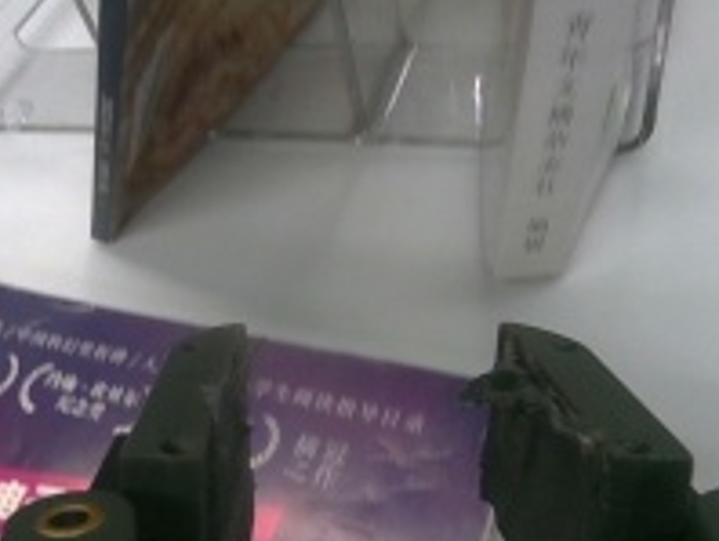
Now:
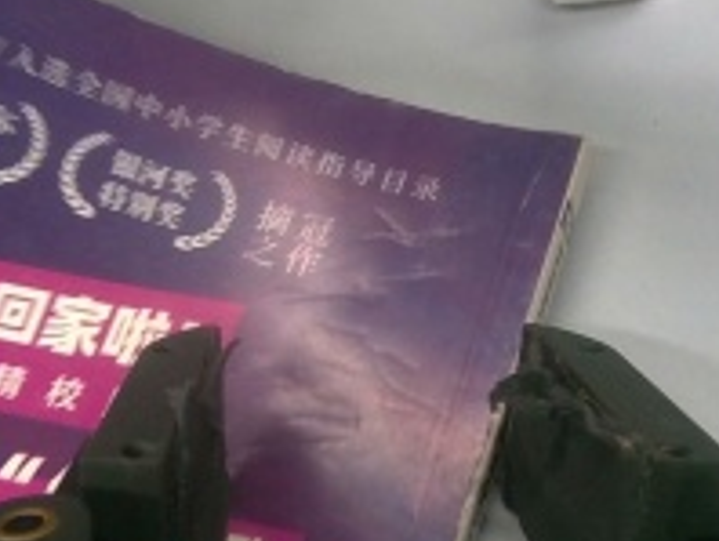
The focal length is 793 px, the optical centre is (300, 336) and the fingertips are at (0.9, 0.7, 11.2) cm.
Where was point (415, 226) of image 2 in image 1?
[406, 451]
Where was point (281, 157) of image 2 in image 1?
[311, 404]
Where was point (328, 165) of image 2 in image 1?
[344, 408]
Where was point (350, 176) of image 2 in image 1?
[360, 415]
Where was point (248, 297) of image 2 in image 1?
[286, 503]
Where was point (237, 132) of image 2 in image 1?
[282, 389]
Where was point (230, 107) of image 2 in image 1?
[277, 373]
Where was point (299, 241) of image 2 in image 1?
[323, 462]
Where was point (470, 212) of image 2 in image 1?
[446, 441]
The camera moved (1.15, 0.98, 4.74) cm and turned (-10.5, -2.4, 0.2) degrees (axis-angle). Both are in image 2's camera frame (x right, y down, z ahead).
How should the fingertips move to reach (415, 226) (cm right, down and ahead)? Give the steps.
Same point in image 1: (406, 451)
Lens distortion: small
Corrected for the turn = (406, 451) rotated by (10.5, 2.4, -0.2) degrees = (439, 305)
Parallax in y = 305 - 226 = 79 px
Pixels from centre = 305 - 336 = -31 px
Depth = (focal length * move down - pixels from centre * move ahead) / parallax = (793 * 0.98 - (-31) * 4.74) / 79 = (777.14 - (-146.94)) / 79 = 924.08 / 79 = 11.7 cm
Right of the camera = (x - centre x) * depth / focal length = (415 - 300) * 11.7 / 793 = 1.7 cm
Down from the camera = (y - centre y) * depth / focal length = (226 - 336) * 11.7 / 793 = -1.6 cm
Offset = (right, down, depth) - fingertips = (1.7, -1.6, 11.7) - (0.9, 0.7, 11.2) = (0.8, -2.3, 0.5) cm
Is that point where the fingertips would close? no
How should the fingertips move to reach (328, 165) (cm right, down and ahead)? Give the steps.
Same point in image 1: (344, 408)
Lens distortion: small
Corrected for the turn = (344, 408) rotated by (10.5, 2.4, -0.2) degrees = (378, 262)
Parallax in y = 262 - 165 = 97 px
Pixels from centre = 262 - 336 = -74 px
Depth = (focal length * move down - pixels from centre * move ahead) / parallax = (793 * 0.98 - (-74) * 4.74) / 97 = (777.14 - (-350.76)) / 97 = 1127.9 / 97 = 11.6 cm
Right of the camera = (x - centre x) * depth / focal length = (328 - 300) * 11.6 / 793 = 0.4 cm
Down from the camera = (y - centre y) * depth / focal length = (165 - 336) * 11.6 / 793 = -2.5 cm
Offset = (right, down, depth) - fingertips = (0.4, -2.5, 11.6) - (0.9, 0.7, 11.2) = (-0.5, -3.2, 0.4) cm
Is that point where the fingertips would close? no
